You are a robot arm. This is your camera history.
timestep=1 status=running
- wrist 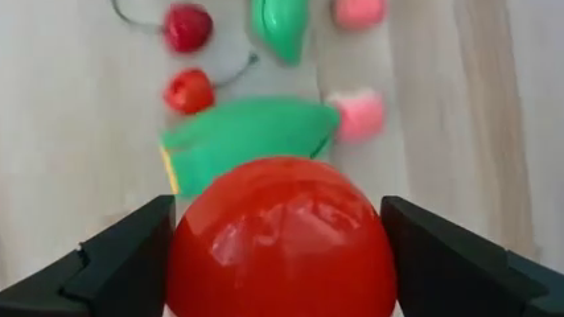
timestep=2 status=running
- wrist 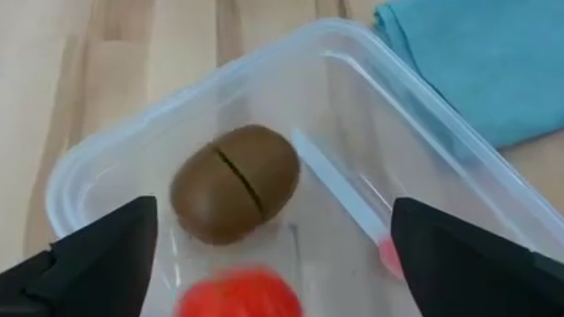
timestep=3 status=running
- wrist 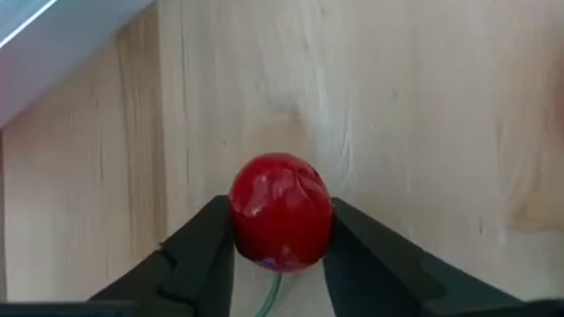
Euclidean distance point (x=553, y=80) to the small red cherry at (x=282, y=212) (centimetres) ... 8.0
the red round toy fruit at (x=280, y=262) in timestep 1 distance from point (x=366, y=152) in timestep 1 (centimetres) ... 17.9
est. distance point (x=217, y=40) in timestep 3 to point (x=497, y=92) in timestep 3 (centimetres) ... 7.3
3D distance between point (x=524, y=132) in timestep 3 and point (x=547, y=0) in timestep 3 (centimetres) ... 3.5
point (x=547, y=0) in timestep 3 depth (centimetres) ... 11.6
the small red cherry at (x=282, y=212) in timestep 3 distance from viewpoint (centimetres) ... 8.9
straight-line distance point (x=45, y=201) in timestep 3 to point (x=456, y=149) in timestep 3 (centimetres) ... 10.5
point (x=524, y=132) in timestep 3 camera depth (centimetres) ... 11.5
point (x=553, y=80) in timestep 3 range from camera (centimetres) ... 11.6
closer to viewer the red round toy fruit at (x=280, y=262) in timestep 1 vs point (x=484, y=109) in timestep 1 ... red round toy fruit at (x=280, y=262) in timestep 1
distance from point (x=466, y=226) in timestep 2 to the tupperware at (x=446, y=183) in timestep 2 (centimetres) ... 17.6
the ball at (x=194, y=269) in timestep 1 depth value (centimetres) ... 8.6
